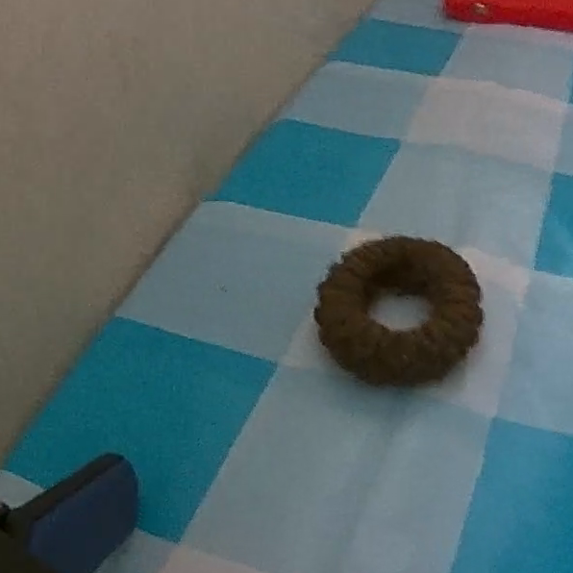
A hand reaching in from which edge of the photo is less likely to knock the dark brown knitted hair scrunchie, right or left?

Left

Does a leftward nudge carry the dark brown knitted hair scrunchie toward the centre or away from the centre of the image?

Toward the centre

